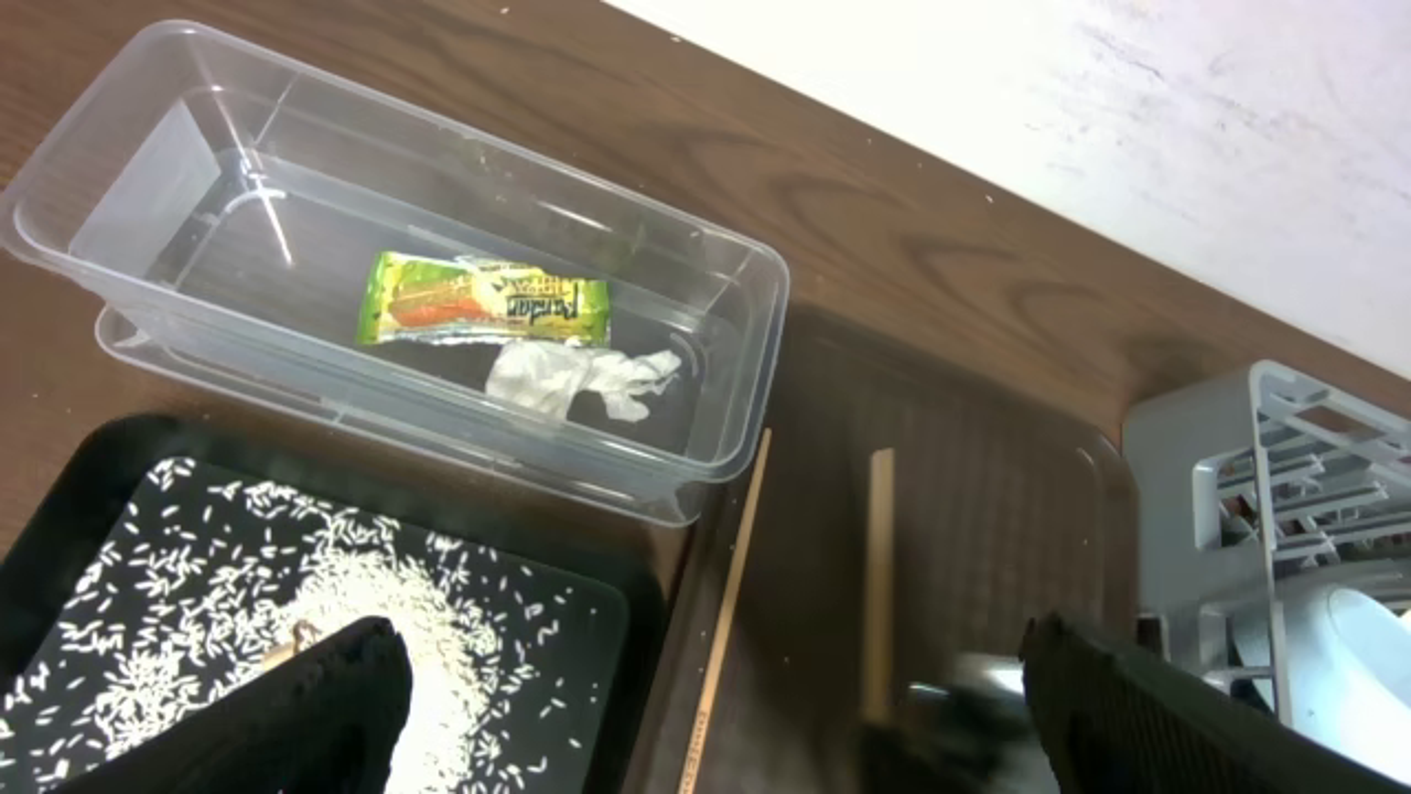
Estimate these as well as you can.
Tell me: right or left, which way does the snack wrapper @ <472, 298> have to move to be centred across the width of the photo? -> right
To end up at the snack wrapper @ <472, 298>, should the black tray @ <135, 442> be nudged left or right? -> right
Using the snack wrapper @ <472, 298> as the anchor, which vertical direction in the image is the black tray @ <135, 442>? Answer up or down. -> down
